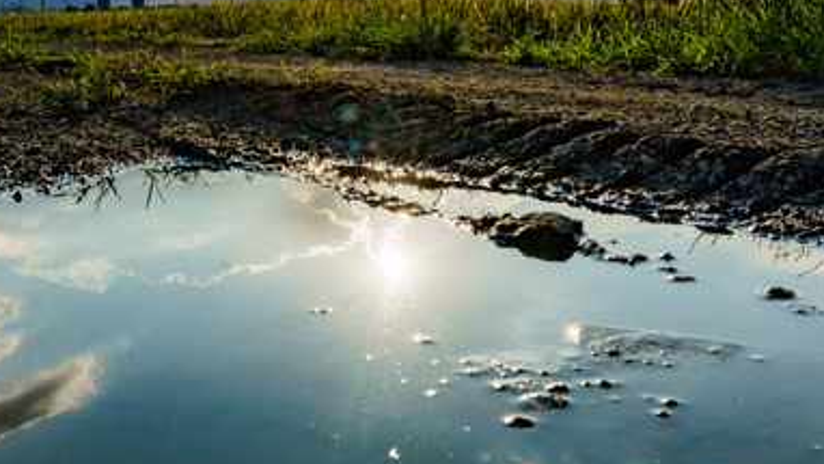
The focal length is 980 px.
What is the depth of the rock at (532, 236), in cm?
349.0
